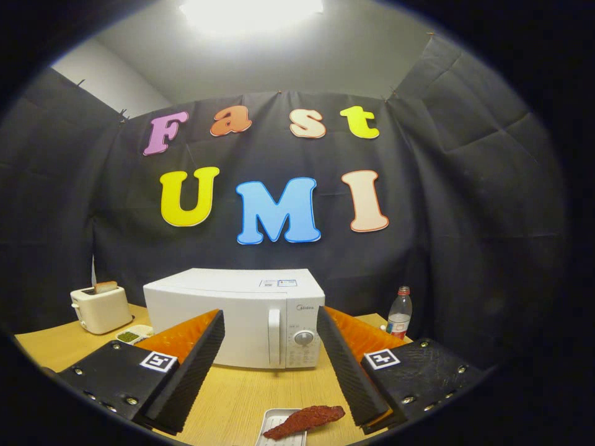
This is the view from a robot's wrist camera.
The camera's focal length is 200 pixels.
What's the camera depth reading for the bottle at (399, 313)? Reply in plain English. Answer: 39.3 cm from the camera.
Tell me the distance from the viewpoint to the white microwave at (233, 316). Reply in plain English. Answer: It's roughly 33.2 cm from the lens.
What is the distance between the camera and the spot at (213, 126)? Reply in plain English. Answer: Close to 92.6 cm.
what is distance of the spot at (144, 276) to the camera
Reply in plain English. Answer: Maybe 71.1 cm.
Work out how far the spot at (207, 237) is from the camera's viewpoint. Reply in plain English. Answer: The spot at (207, 237) sits about 78.4 cm away.
Out of the spot at (282, 319) and the spot at (369, 173), which is closer in? Reply in plain English. Answer: It looks like the spot at (282, 319) is nearer.
The spot at (206, 246) is how far from the camera? Reply in plain English. Answer: Somewhere near 77.5 cm.
How far off is the spot at (196, 271) from whoever took this picture? Reply in plain English. Answer: Somewhere near 55.0 cm.
